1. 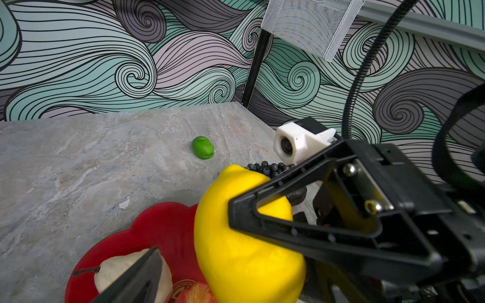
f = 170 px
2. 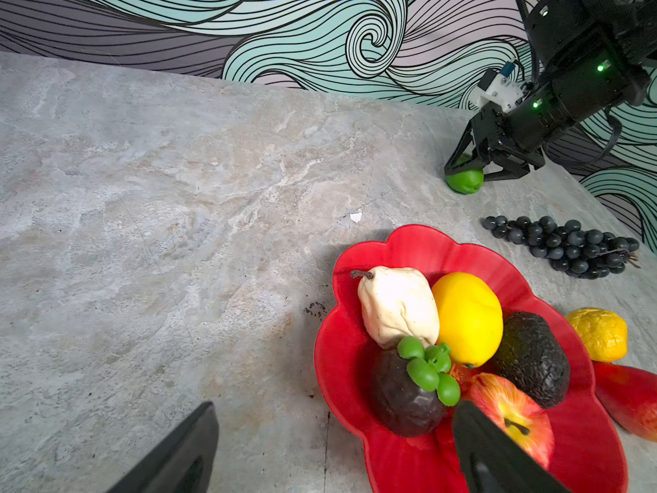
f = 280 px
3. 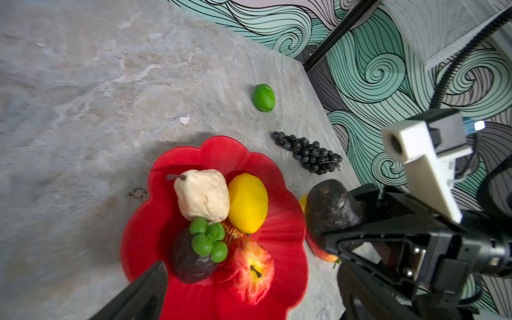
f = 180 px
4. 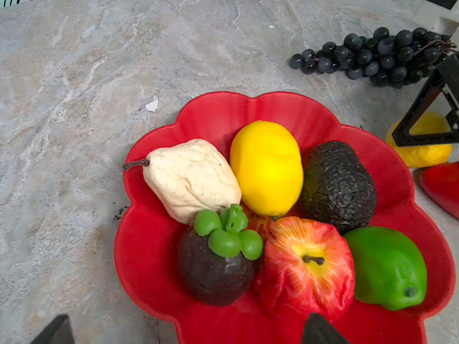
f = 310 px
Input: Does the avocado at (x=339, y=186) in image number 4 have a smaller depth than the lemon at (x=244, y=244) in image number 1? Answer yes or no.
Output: No
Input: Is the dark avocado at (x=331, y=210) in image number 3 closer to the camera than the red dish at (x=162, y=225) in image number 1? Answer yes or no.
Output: Yes
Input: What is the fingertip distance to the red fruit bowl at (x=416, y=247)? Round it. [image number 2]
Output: About 0.23 meters
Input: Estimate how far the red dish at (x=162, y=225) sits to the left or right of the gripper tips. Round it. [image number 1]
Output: Left: 0.12 meters
